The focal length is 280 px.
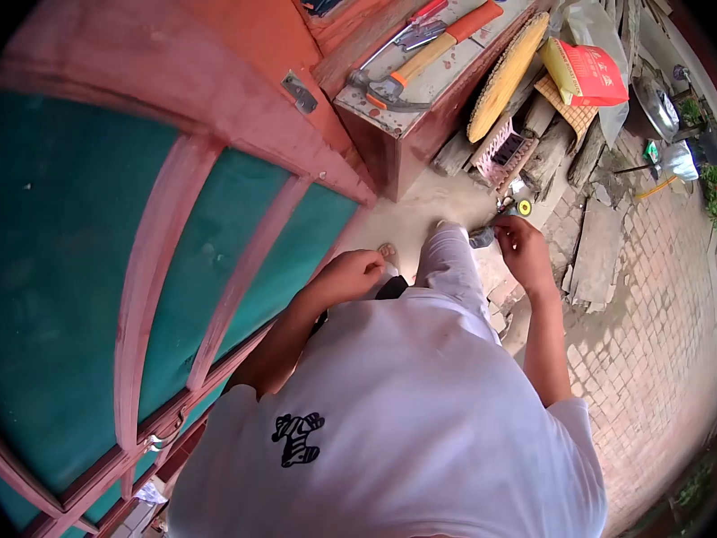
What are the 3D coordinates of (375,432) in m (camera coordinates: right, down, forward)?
(0.012, 0.106, 0.157)

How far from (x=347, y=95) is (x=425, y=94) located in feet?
0.349

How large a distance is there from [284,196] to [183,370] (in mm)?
381

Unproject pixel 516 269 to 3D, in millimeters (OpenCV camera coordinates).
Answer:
(226, -1, 348)

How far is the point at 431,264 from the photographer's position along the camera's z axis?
685 mm

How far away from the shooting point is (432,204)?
1311mm

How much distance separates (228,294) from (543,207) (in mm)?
1592

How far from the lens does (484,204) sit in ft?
4.304

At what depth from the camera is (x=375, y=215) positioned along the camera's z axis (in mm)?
1310

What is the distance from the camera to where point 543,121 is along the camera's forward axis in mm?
895

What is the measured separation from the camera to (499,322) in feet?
5.107

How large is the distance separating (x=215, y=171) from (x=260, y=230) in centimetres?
119.7

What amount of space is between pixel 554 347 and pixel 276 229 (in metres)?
0.444

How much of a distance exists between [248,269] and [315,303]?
0.396 feet

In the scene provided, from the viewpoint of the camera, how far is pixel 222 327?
426 mm

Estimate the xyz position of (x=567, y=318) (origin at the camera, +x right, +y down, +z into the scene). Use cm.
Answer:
(168.5, 38.2, 171.9)

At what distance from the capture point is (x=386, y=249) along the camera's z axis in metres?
1.346

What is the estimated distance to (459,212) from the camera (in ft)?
4.299
